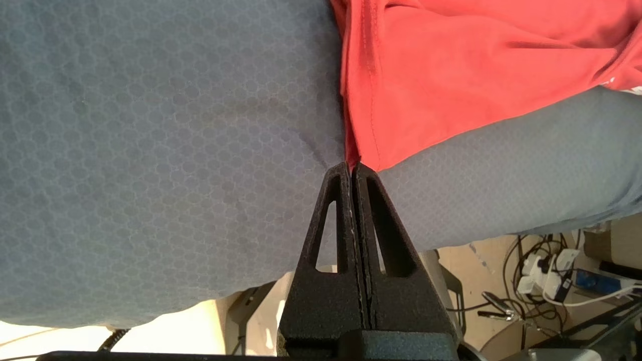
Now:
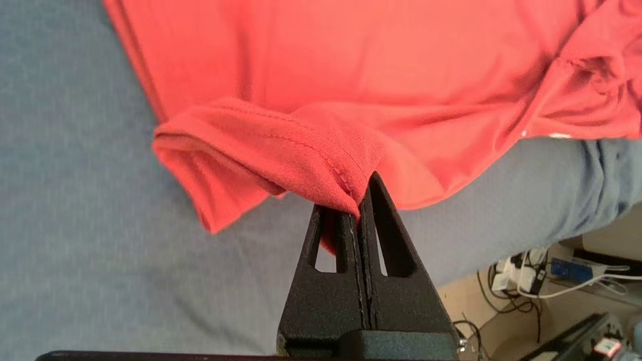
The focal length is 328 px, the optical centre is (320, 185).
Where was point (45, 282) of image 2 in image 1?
[233, 114]
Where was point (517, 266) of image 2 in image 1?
[544, 271]
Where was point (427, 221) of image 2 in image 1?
[518, 150]
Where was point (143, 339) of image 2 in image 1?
[291, 193]
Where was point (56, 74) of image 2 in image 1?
out of view
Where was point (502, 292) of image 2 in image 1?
[527, 296]
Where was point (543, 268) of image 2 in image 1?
[569, 277]
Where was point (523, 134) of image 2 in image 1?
[611, 80]
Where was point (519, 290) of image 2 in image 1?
[545, 296]
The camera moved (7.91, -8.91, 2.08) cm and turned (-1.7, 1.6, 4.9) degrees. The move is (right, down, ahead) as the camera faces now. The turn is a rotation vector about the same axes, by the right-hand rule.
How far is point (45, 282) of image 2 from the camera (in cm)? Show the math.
Same point in image 1: (233, 114)
Lens distortion: small
Without the rotation = (233, 114) rotated by (1.7, -1.6, -4.9) degrees = (216, 111)
Shift in x = 216 − 45 = 171 px
Pixels from centre = 216 − 320 = -104 px
Depth = (focal length × move right − pixels from centre × move ahead) / shift = (328 × 7.91 − (-104) × 2.08) / 171 = (2594.48 − (-216.32)) / 171 = 2810.8 / 171 = 16.4 cm
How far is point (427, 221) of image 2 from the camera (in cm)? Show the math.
Same point in image 1: (518, 150)
Lens distortion: small
Without the rotation = (518, 150) rotated by (1.7, -1.6, -4.9) degrees = (502, 125)
Shift in y = 125 − 221 = -96 px
Pixels from centre = 125 − 185 = -60 px
Depth = (focal length × move down − pixels from centre × move ahead) / shift = (328 × (-8.91) − (-60) × 2.08) / (-96) = (-2922.48 − (-124.8)) / (-96) = -2797.68 / (-96) = 29.1 cm
